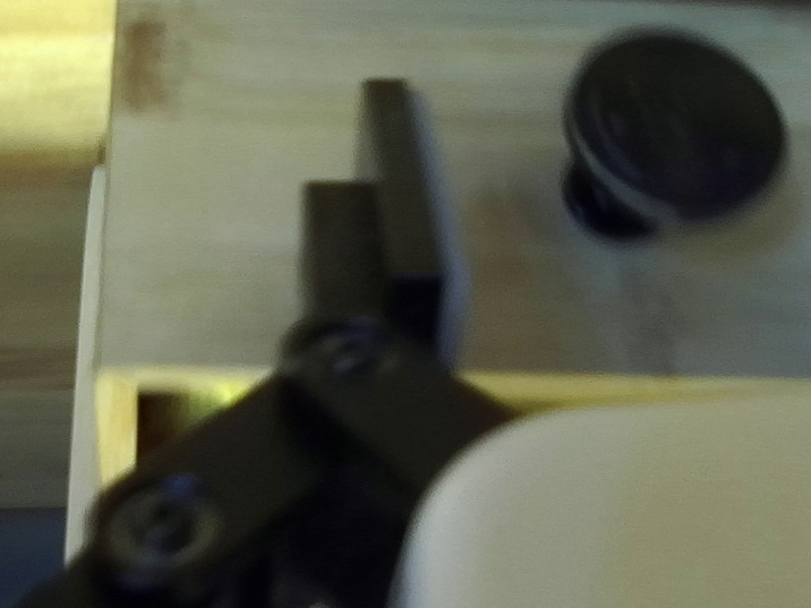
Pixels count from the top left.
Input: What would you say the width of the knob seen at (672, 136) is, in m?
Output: Approximately 0.031m.
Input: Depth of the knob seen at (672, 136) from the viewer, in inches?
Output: Depth: 6.4in.
